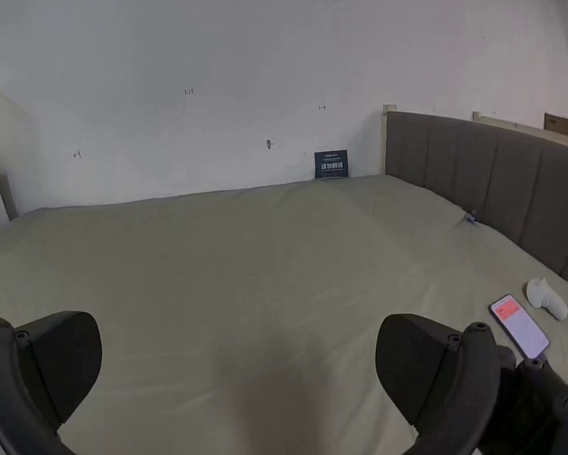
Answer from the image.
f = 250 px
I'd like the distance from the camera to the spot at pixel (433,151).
79 cm

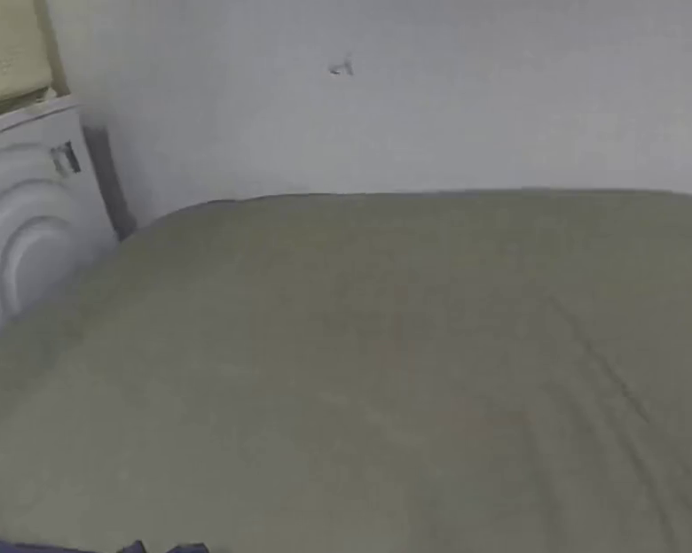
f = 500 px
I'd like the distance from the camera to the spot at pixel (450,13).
89 cm

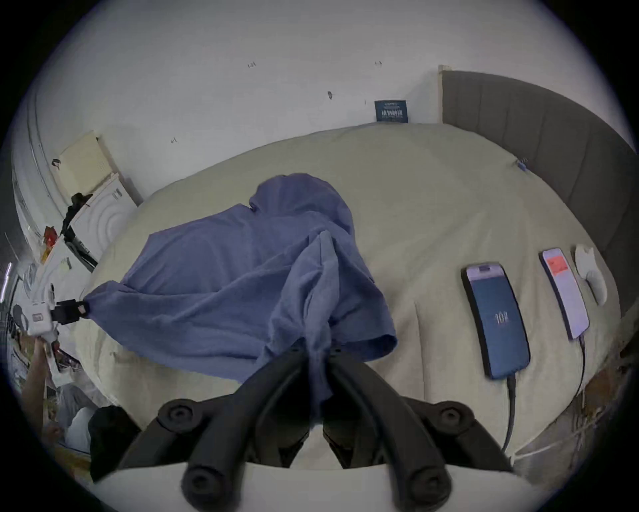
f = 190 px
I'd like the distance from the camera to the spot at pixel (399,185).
34 cm

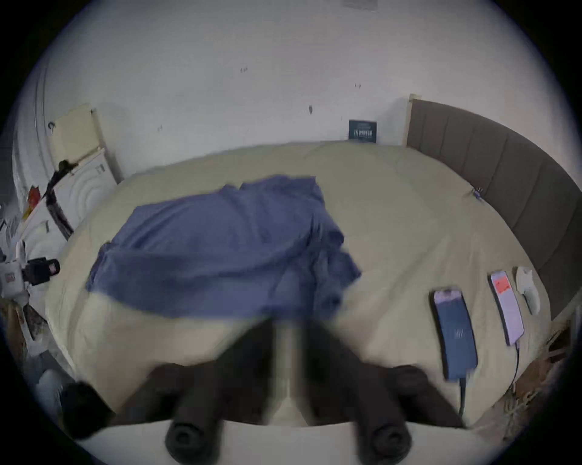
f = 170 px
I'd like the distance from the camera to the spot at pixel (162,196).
50 cm

